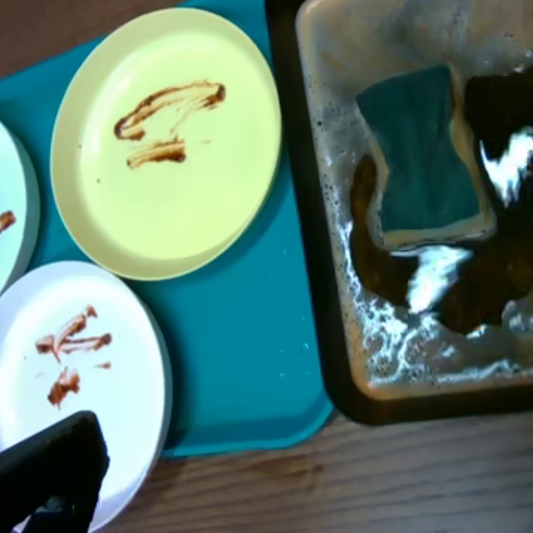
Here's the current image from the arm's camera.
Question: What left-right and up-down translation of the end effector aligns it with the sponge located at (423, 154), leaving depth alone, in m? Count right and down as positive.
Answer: +0.048, -0.017

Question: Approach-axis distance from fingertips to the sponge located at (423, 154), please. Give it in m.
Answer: 0.188

